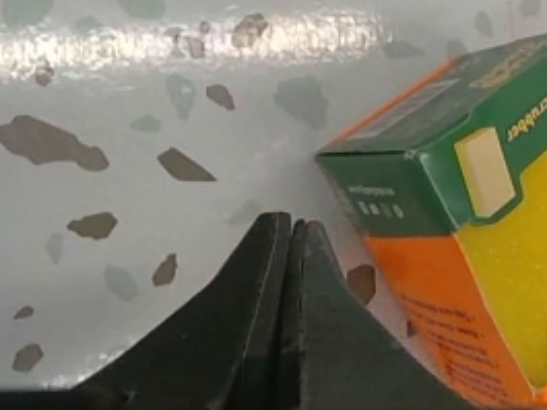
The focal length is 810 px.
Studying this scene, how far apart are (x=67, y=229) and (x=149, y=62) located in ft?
0.176

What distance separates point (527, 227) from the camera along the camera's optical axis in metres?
0.206

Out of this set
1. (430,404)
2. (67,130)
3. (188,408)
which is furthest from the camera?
(67,130)

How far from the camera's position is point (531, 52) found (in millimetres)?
218

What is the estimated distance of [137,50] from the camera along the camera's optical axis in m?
0.239

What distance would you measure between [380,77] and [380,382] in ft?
0.651

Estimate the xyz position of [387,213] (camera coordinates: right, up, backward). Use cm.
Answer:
(3.2, -0.2, -23.0)

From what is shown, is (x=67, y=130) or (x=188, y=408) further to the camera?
(x=67, y=130)

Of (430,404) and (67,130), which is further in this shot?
(67,130)

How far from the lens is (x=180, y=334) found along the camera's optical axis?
0.094 meters

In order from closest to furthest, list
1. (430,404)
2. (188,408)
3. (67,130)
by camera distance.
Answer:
(430,404) → (188,408) → (67,130)

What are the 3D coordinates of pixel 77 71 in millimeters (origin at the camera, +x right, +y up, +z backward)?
(-56, 39, -234)

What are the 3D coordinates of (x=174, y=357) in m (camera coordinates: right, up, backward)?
(-0.010, -0.016, -0.088)

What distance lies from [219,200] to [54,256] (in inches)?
1.96

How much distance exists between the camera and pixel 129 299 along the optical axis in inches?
9.51

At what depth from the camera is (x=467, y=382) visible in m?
0.249

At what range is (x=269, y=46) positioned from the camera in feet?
0.829

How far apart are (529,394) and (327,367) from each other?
0.476 ft

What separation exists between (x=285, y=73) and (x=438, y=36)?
0.059 m

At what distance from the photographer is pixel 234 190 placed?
9.87 inches

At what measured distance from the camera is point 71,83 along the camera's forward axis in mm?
233

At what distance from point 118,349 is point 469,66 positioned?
135 millimetres
